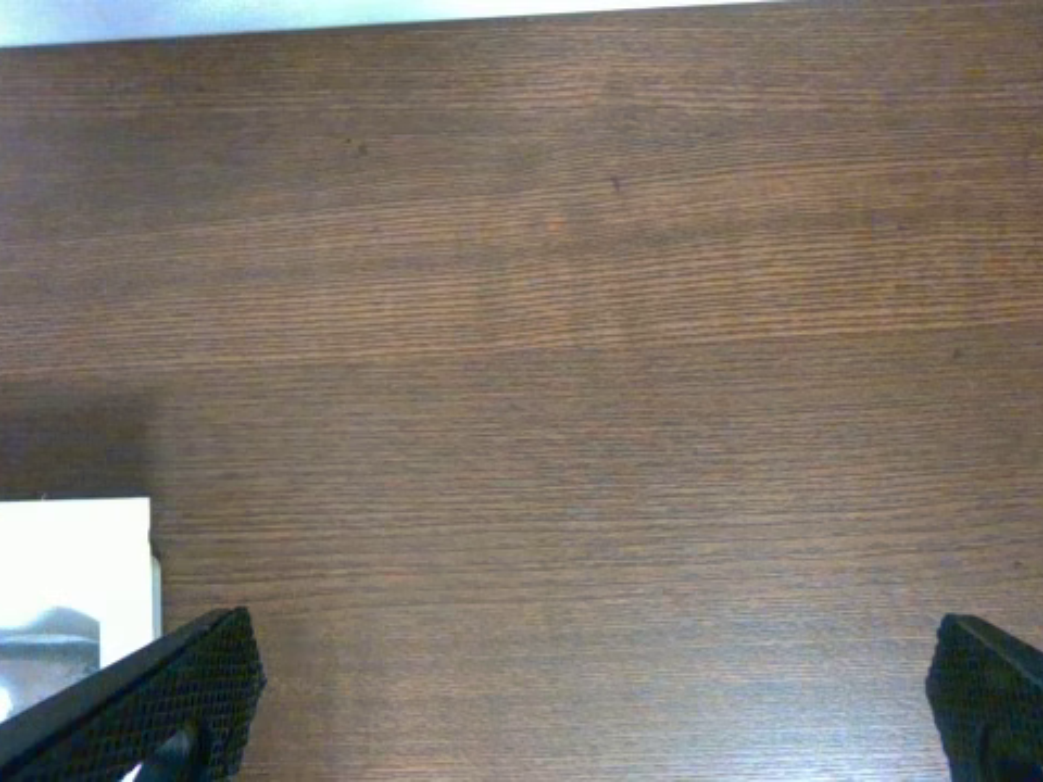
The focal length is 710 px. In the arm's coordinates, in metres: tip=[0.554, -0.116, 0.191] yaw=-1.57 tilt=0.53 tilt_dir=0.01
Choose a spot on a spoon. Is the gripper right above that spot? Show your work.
Spoon: at (24, 665)
Where the gripper would land: (590, 519)
Gap right in the picture ~ -0.228 m
Gap up in the picture ~ -0.060 m
Picture right, in the arm's axes = (cos(yaw), sin(yaw)) = (cos(-1.57), sin(-1.57)) = (0.001, -1.000)
Picture up, in the arm's axes = (-sin(yaw), cos(yaw)) = (1.000, 0.001)
Move = gap right * picture right + gap up * picture up = -0.228 * (0.001, -1.000) + (-0.060) * (1.000, 0.001) = (-0.060, 0.228) m
Goal = tip + move = (0.554, -0.116) + (-0.060, 0.228) = (0.494, 0.112) m
Distance to move = sqrt((-0.060)**2 + 0.228**2) = 0.236 m
Lined up (within 0.02 m)? 0.236 >= 0.02, so no
